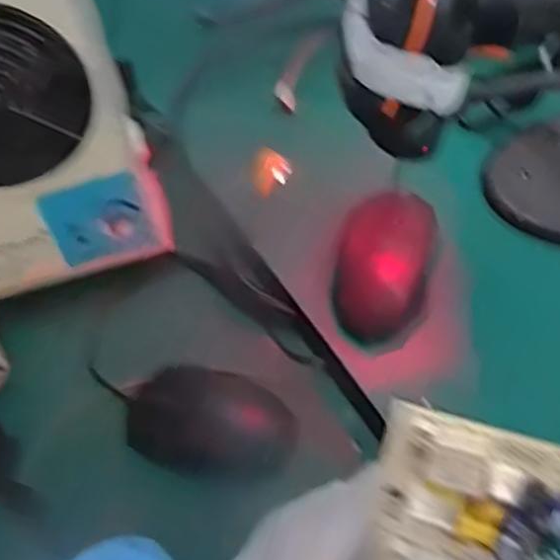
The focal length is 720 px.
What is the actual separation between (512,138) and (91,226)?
314 millimetres

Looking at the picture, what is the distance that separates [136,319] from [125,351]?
2.4 centimetres

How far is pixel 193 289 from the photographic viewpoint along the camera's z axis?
1.819 ft

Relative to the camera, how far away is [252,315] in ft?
1.808

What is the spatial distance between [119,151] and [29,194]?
6.3cm

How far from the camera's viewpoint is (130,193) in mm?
520

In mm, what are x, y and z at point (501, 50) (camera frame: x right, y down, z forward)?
(107, -111, 329)

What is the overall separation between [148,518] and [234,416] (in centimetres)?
8.0

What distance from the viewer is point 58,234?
1.711 ft

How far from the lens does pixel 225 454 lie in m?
0.507

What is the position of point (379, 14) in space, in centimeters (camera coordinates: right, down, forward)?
(4.3, -11.6, 30.1)

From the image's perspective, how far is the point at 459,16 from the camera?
297 mm

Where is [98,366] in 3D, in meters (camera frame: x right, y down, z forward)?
(-0.125, 0.058, 0.549)

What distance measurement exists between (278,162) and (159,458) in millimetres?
222

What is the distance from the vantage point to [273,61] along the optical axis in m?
0.602

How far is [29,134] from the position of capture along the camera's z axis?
48.5cm

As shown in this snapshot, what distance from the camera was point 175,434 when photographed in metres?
0.519
